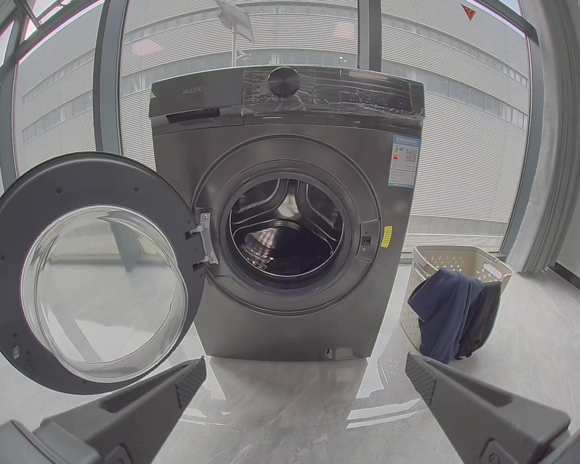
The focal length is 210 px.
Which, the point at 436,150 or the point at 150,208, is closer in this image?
the point at 150,208

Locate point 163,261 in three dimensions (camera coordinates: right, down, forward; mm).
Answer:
(-229, 49, 351)

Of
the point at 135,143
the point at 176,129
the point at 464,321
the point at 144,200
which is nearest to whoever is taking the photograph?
the point at 144,200

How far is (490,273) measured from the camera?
0.650m

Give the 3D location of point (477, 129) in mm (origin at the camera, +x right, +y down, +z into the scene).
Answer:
(1250, -733, 1063)

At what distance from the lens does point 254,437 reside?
416 mm

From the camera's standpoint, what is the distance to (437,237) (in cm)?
134.4

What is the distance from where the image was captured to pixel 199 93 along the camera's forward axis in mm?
374

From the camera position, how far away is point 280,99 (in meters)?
0.376

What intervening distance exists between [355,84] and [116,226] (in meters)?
0.494

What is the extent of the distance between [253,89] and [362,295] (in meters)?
0.548

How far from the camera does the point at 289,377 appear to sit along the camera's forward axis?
0.604 m

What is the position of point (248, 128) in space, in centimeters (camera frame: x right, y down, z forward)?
(-8.4, -20.6, 40.5)

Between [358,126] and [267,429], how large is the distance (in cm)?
78.0

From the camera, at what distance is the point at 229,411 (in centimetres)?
48.5

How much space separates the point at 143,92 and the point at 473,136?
6.893 feet

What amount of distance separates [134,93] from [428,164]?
1.869 meters

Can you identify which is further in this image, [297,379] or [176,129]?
[297,379]

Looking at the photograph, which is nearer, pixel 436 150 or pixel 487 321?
pixel 487 321

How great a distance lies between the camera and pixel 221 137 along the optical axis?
412mm

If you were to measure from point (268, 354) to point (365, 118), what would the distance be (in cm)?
71.6

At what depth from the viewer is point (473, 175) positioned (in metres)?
1.177

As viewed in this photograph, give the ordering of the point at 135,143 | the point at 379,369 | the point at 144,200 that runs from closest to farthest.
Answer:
the point at 144,200
the point at 379,369
the point at 135,143
